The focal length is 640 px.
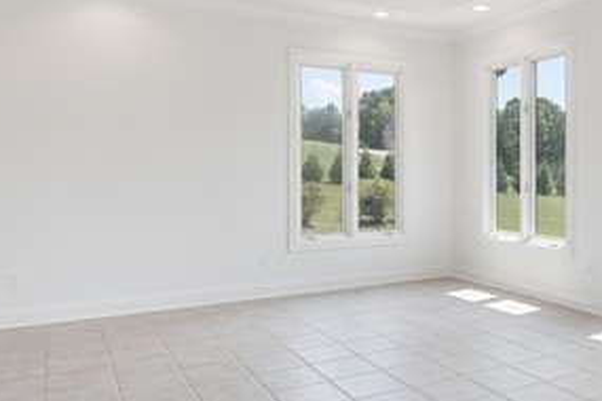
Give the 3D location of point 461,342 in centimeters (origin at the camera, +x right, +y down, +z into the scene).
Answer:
(116, 102, 448)

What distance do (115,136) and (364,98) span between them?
243 cm

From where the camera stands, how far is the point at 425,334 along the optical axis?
15.6 feet

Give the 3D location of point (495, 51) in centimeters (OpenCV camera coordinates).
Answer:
(201, -154, 631)

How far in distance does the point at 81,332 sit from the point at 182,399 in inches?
74.0

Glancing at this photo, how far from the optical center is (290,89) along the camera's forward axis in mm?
6356

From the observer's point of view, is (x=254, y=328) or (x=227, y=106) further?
(x=227, y=106)

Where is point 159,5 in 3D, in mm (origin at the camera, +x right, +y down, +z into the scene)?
(-1179, -1726, 5960)

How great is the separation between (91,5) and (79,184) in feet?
4.90

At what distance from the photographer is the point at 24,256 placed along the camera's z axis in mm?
5650

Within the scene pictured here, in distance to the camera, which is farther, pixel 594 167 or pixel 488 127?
pixel 488 127

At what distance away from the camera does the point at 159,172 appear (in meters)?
5.98

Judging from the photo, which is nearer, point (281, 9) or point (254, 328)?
point (254, 328)

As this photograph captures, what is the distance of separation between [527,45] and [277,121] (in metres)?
2.52

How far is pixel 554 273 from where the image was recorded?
18.2 feet

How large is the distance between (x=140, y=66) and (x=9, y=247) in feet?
5.83

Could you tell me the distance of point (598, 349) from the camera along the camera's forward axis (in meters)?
4.12

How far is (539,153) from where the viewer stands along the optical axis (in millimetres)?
5932

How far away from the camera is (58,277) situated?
574 centimetres

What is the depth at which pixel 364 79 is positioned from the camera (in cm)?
674

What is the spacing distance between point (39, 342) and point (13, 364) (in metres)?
0.49
